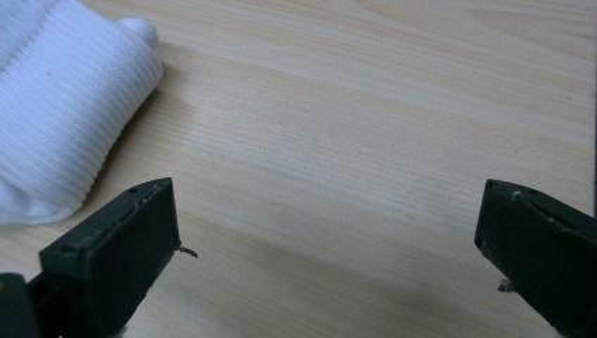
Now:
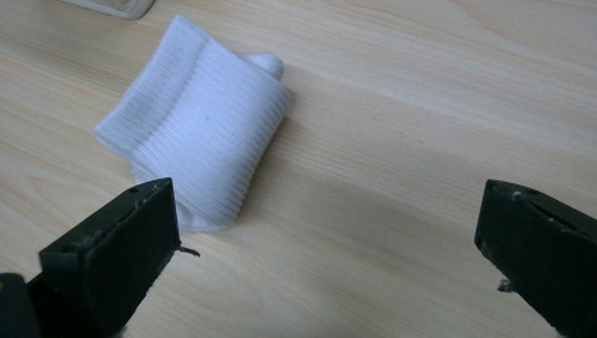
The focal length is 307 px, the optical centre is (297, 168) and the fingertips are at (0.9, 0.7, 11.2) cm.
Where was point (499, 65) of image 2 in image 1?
[380, 39]
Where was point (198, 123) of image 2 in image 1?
[40, 81]
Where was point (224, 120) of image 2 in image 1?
[73, 77]
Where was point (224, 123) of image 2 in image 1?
[73, 81]
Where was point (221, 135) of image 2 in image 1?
[69, 95]
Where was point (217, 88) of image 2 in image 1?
[68, 43]
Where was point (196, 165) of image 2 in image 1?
[32, 130]
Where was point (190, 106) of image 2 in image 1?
[32, 63]
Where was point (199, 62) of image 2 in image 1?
[49, 17]
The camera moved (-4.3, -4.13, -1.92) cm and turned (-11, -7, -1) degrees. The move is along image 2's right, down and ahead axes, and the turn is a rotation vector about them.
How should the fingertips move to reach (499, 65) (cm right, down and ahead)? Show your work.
In image 1: (380, 39)
Lens distortion: small
With the camera's turn undone = (380, 39) rotated by (11, 7, 1) degrees = (437, -44)
Parallax in y = -44 - 65 = -109 px
Pixels from centre = -44 - 168 = -212 px
Depth = (focal length * move down - pixels from centre * move ahead) / parallax = (307 * (-4.13) - (-212) * (-1.92)) / (-109) = (-1267.91 - 407.04) / (-109) = -1674.95 / (-109) = 15.4 cm
Right of the camera = (x - centre x) * depth / focal length = (499 - 297) * 15.4 / 307 = 10.1 cm
Down from the camera = (y - centre y) * depth / focal length = (65 - 168) * 15.4 / 307 = -5.2 cm
From the fingertips = (right, down, depth) - fingertips = (10.1, -5.2, 15.4) - (0.9, 0.7, 11.2) = (9.2, -5.9, 4.2) cm
Is that point where the fingertips would close? no
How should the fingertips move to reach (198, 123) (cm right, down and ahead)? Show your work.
In image 1: (40, 81)
Lens distortion: small
With the camera's turn undone = (40, 81) rotated by (11, 7, 1) degrees = (84, 20)
Parallax in x = 84 - 198 = -114 px
Pixels from centre = 84 - 297 = -213 px
Depth = (focal length * move right - pixels from centre * move ahead) / parallax = (307 * (-4.3) - (-213) * (-1.92)) / (-114) = (-1320.1 - 408.96) / (-114) = -1729.06 / (-114) = 15.2 cm
Right of the camera = (x - centre x) * depth / focal length = (198 - 297) * 15.2 / 307 = -4.9 cm
Down from the camera = (y - centre y) * depth / focal length = (123 - 168) * 15.2 / 307 = -2.2 cm
From the fingertips = (right, down, depth) - fingertips = (-4.9, -2.2, 15.2) - (0.9, 0.7, 11.2) = (-5.8, -2.9, 4.0) cm
Is that point where the fingertips would close? no
